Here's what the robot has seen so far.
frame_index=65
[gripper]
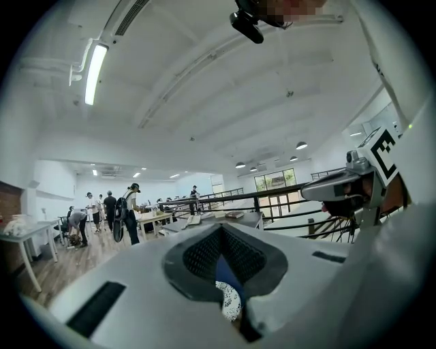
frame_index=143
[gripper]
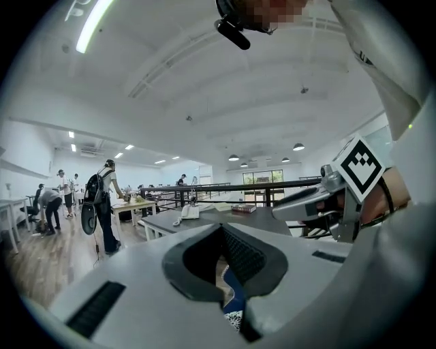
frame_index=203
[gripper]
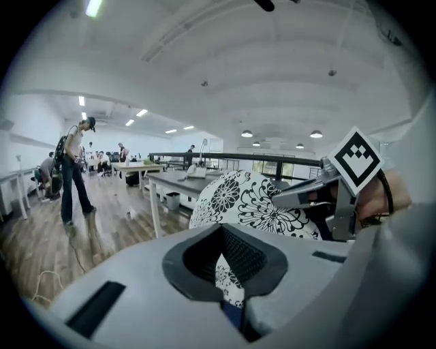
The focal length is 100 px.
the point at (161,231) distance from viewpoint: 1.11 m
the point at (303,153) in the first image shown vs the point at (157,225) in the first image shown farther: the point at (303,153) in the first image shown
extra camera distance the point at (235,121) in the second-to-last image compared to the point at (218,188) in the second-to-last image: 2.54 m
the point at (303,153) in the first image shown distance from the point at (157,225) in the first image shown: 9.73 m
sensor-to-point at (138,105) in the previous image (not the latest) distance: 2.11 m
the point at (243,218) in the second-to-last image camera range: 0.84 m
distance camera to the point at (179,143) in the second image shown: 3.74 m
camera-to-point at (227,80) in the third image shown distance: 2.74 m
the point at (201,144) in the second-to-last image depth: 5.11 m
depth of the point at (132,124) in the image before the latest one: 2.09 m
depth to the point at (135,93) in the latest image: 1.68 m
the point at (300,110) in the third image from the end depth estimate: 3.06 m
